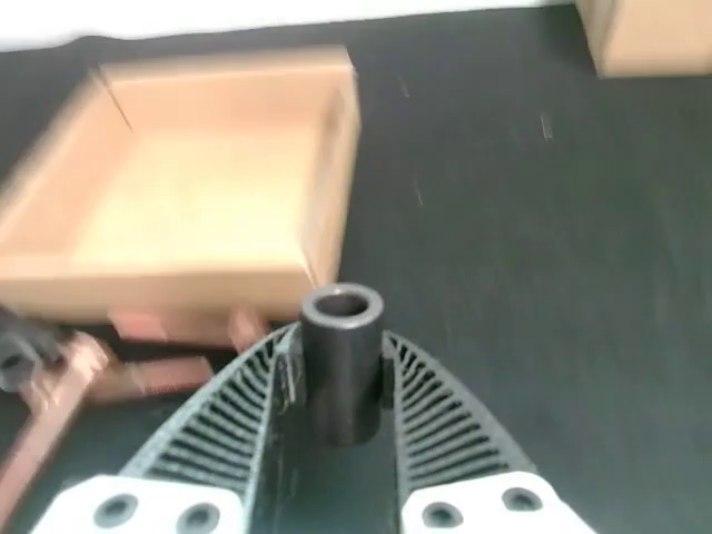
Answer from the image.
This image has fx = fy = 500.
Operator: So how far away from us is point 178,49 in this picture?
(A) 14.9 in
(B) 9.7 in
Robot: (A)
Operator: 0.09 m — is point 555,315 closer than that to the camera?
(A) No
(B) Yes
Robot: (A)
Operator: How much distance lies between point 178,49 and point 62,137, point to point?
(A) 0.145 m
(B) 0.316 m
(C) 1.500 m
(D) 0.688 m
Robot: (A)
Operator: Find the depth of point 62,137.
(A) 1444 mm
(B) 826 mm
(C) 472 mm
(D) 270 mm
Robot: (D)
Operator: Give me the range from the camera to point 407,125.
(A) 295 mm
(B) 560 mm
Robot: (A)
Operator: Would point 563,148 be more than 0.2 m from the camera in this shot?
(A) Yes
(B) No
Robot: (A)
